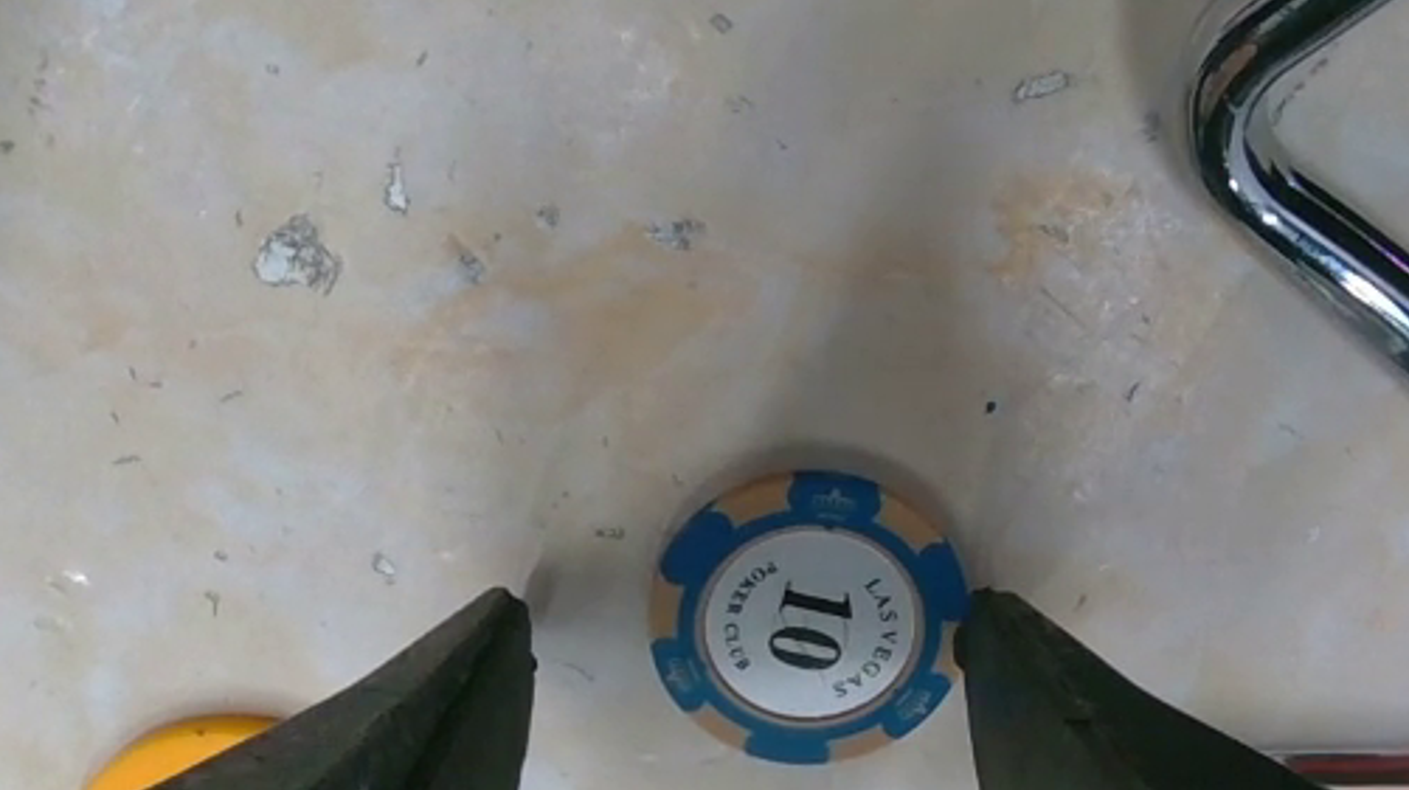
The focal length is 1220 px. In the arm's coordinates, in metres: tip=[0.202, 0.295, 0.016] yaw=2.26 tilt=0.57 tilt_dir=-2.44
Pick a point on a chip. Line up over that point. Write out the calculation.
Chip: at (814, 583)
Going straight down, the gripper lands at: (753, 607)
Offset right in the picture ≈ 0.008 m
Offset up in the picture ≈ 0.003 m
Picture right, in the arm's axes = (cos(yaw), sin(yaw)) = (cos(2.26), sin(2.26)) = (-0.636, 0.772)
Picture up, in the arm's axes = (-sin(yaw), cos(yaw)) = (-0.772, -0.636)
Move = offset right × picture right + offset up × picture up = 0.008 × (-0.636, 0.772) + 0.003 × (-0.772, -0.636) = (-0.007, 0.004) m
New position = tip + move = (0.202, 0.295) + (-0.007, 0.004) = (0.195, 0.299) m
Distance to move = √((-0.007)² + 0.004²) = 0.008 m
Lined up before the move (within 0.02 m)? 0.008 < 0.02, so yes
